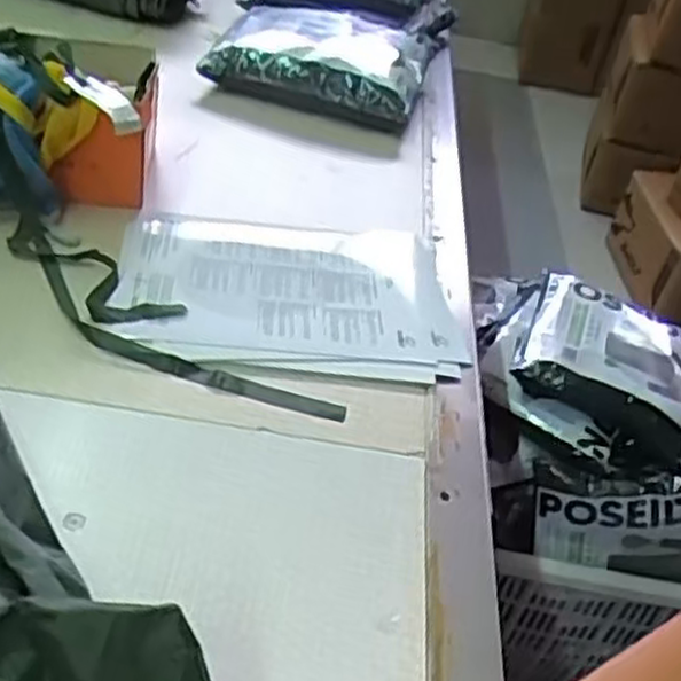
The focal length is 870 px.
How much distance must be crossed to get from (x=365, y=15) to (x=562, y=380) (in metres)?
0.593

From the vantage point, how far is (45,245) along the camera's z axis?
0.818 metres

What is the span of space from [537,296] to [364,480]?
822 millimetres

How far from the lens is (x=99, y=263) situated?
0.805 metres

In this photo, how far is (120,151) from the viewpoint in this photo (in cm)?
83.5

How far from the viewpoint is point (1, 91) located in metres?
0.767

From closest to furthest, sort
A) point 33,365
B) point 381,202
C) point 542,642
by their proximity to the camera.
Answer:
1. point 33,365
2. point 381,202
3. point 542,642

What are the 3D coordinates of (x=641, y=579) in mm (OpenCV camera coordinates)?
(422, 336, 1225)

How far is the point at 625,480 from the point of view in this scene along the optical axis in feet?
3.880

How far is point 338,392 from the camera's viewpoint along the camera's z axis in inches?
29.07

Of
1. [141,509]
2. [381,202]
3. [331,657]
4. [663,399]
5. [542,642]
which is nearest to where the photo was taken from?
[331,657]

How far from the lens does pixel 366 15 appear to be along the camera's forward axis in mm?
1273

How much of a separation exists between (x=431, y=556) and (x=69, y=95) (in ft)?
1.694

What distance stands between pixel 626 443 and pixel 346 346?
652 mm

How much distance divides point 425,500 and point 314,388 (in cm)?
14.1

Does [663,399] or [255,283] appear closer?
[255,283]

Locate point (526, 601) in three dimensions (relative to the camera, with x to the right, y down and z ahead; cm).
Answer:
(28.2, 39.6, 131.7)

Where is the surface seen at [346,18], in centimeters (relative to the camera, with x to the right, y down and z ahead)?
(0.9, -46.2, 125.8)

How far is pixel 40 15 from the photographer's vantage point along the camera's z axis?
1266 millimetres

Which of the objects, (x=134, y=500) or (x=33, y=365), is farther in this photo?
(x=33, y=365)

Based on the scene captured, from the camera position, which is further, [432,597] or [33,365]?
[33,365]

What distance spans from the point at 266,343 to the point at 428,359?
14.7cm

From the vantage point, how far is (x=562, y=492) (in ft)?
3.911
